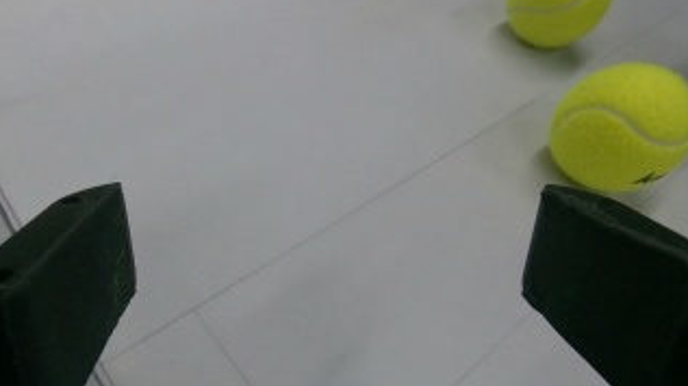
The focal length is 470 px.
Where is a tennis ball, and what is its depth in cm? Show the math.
Pixel: (626, 120)
Endpoints: (625, 63), (625, 189)
Size in the image = 189 - 63 = 126 px
Physical size ≈ 6.3 cm
Distance from the camera = focal length × physical size / size in the image = 470 × 6.3 / 126 = 23.5 cm
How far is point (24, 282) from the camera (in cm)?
6.5
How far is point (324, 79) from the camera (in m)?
0.297
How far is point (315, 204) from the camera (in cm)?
23.9
